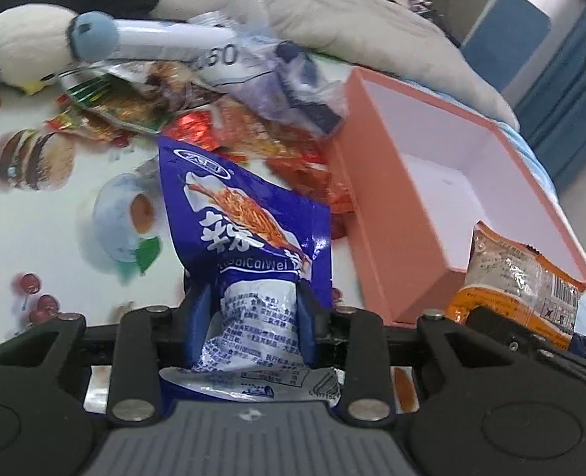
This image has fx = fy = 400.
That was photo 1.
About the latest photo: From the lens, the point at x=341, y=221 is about forty-eight centimetres away.
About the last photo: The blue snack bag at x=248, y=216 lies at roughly sixteen centimetres from the camera.
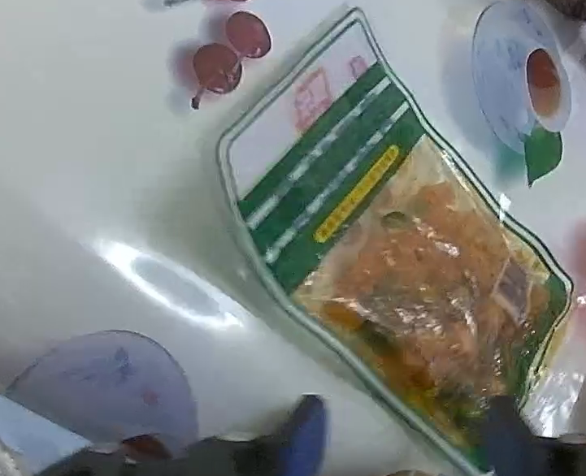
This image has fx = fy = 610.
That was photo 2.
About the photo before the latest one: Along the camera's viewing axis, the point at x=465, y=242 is fifty-six centimetres out.
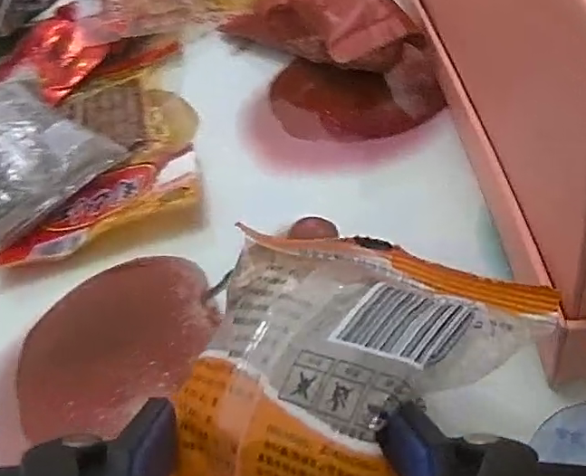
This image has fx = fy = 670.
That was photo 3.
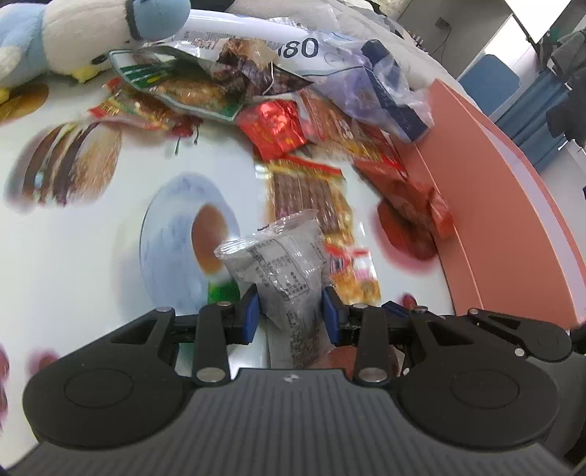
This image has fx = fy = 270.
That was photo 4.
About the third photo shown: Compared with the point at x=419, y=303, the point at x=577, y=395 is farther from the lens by five centimetres.
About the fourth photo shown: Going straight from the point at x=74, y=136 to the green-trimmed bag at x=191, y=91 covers eleven centimetres.
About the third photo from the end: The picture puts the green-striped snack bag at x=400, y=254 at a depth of twenty centimetres.
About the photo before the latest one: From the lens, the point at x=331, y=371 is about twelve centimetres away.
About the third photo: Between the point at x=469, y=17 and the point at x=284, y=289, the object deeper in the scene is the point at x=469, y=17.
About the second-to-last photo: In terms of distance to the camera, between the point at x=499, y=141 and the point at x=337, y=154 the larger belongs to the point at x=337, y=154.
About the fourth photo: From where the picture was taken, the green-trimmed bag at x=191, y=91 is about twenty-one centimetres away.
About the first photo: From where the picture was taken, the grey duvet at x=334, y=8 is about eighty-one centimetres away.
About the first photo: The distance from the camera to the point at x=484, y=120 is sixty-one centimetres.
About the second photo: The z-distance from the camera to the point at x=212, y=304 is seventeen centimetres.
